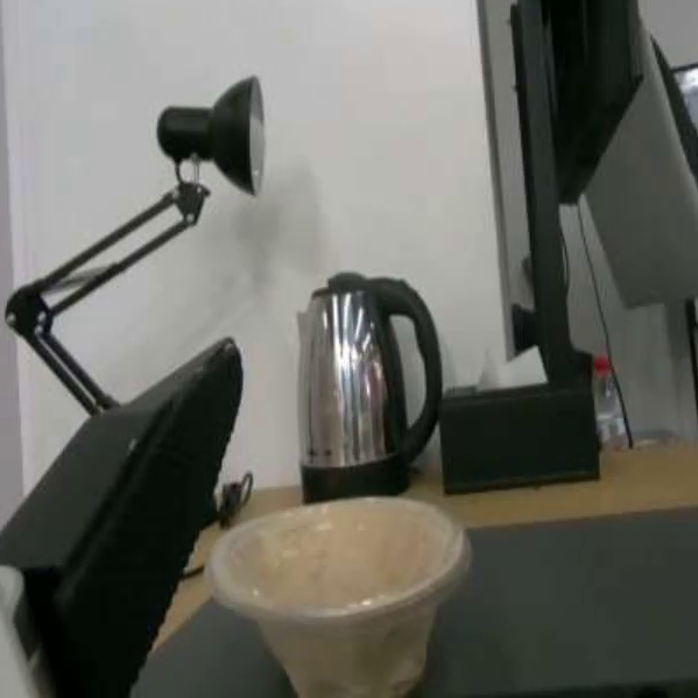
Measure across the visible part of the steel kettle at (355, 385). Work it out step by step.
Actual size ≈ 19.6 cm
Opposite edges: (298, 388), (440, 383)
Apparent size = √((440 - 298)² + (388 - 383)²) = 142 px
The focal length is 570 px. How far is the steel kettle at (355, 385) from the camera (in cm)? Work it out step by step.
Depth = focal length · actual size / apparent size = 570 · 19.6 / 142 = 78.7 cm
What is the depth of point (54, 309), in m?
0.737
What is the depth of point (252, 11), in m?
0.958
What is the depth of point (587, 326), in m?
2.881
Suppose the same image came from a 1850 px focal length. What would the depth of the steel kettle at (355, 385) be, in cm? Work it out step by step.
Depth = focal length · actual size / apparent size = 1850 · 19.6 / 142 = 255.4 cm
